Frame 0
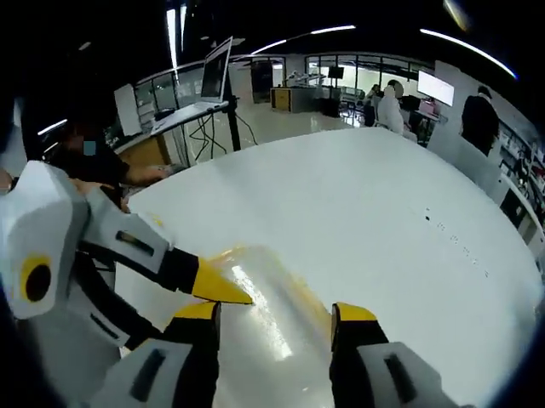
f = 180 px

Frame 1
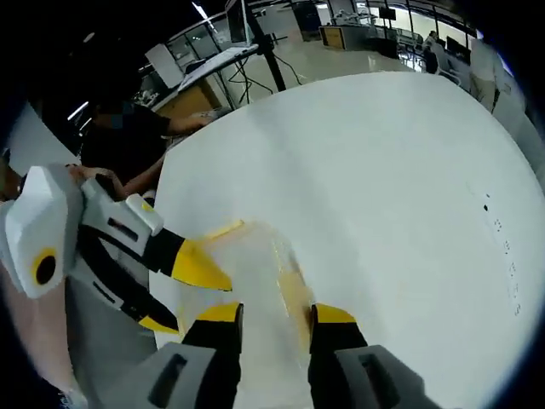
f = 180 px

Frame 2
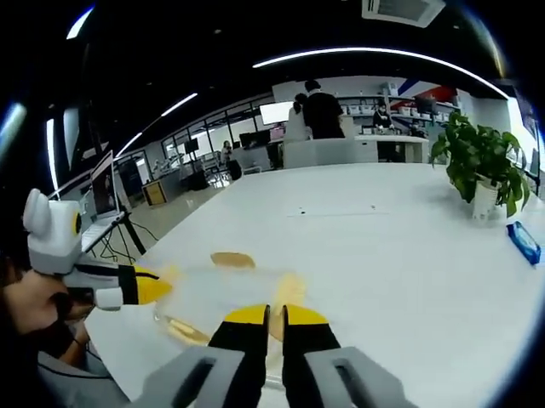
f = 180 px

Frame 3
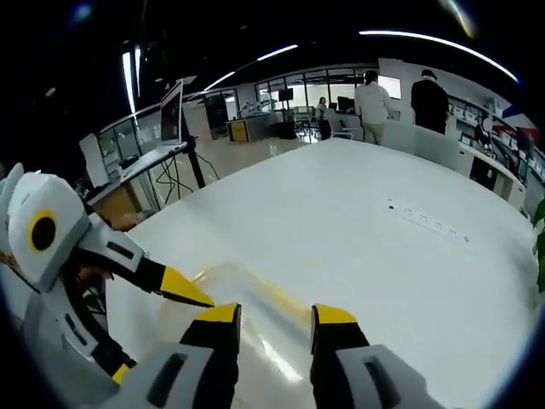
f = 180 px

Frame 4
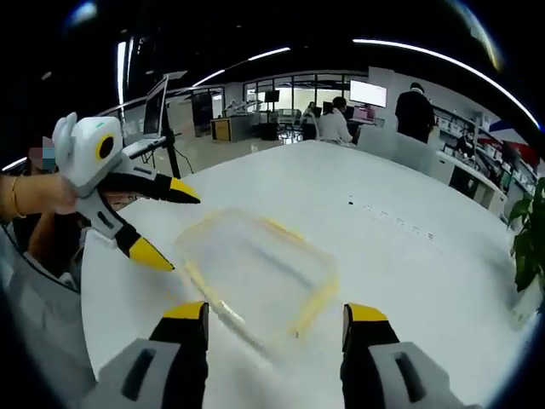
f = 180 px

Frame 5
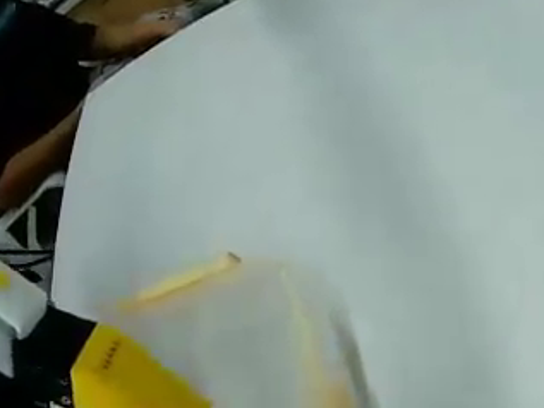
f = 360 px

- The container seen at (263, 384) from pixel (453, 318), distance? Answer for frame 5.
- Around 107 mm.
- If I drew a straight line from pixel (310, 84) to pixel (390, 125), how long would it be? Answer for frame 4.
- It comes to 2633 mm.
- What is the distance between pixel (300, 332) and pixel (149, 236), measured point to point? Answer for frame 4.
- 323 mm
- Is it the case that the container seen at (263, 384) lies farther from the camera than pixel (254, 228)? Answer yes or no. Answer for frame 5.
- No
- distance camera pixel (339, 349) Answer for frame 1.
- Somewhere near 66 mm.
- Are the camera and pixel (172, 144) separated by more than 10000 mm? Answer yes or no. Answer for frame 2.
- No
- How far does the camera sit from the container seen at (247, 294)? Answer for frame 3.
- Around 223 mm.
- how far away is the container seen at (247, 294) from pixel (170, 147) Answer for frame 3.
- Around 587 mm.
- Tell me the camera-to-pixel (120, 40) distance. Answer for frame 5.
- Roughly 774 mm.
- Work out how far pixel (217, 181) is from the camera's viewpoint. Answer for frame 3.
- The depth is 575 mm.
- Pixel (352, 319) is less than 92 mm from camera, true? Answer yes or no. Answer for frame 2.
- No
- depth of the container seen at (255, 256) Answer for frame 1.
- Looks like 214 mm.
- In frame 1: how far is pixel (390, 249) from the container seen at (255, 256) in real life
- Roughly 159 mm in a straight line.
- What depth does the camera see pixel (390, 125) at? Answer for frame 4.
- Pixel (390, 125) sits about 3115 mm away.
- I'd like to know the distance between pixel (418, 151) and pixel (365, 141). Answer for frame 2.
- They're about 1052 mm apart.
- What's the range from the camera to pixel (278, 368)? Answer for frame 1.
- 145 mm from the camera.
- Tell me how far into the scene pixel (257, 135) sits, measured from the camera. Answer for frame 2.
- Looks like 4224 mm.
